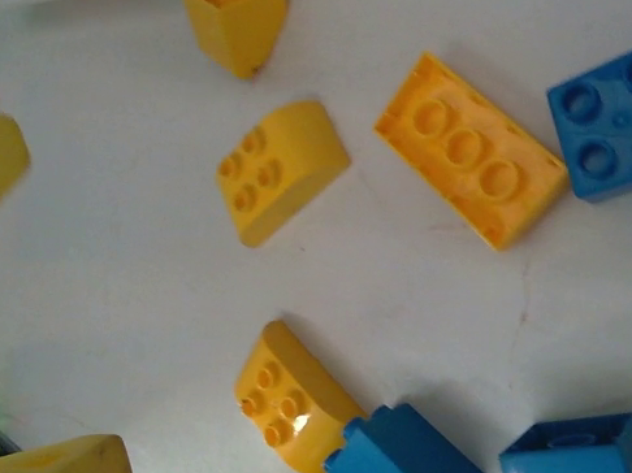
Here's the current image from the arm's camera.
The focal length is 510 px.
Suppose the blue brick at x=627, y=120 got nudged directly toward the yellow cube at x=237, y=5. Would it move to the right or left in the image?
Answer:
left
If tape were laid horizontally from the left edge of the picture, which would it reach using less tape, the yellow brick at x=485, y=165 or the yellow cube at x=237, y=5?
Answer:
the yellow cube
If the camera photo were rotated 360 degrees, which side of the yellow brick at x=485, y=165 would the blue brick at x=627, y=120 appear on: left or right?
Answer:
right
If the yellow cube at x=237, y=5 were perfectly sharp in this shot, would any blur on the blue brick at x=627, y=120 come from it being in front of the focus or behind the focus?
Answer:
in front of the focus
